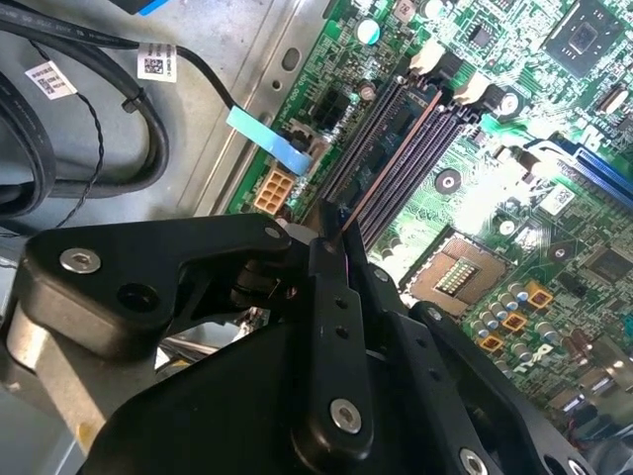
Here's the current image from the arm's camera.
For the spot at pixel (313, 338) versus the ram at (338, 217), closer to the camera is the spot at pixel (313, 338).
From the look of it, the spot at pixel (359, 207) is 16.5 cm from the camera.
The estimated distance from the open processor socket at (450, 278) to the spot at pixel (359, 207) is 7.1 cm.
The ram at (338, 217) lies at a distance from the spot at pixel (415, 416) of about 8.8 cm.
The open processor socket at (450, 278) lies at roughly 20.2 cm from the camera.
With the spot at pixel (215, 124) set to zero depth, the spot at pixel (532, 348) sits at 5.6 cm.
